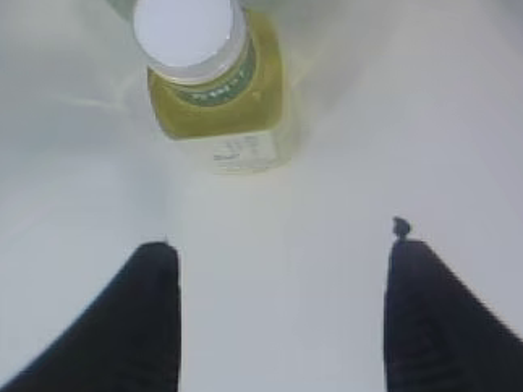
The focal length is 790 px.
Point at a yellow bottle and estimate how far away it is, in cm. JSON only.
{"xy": [221, 101], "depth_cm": 33.0}
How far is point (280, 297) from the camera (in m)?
0.458
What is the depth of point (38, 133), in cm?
49.5
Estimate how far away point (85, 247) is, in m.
0.476
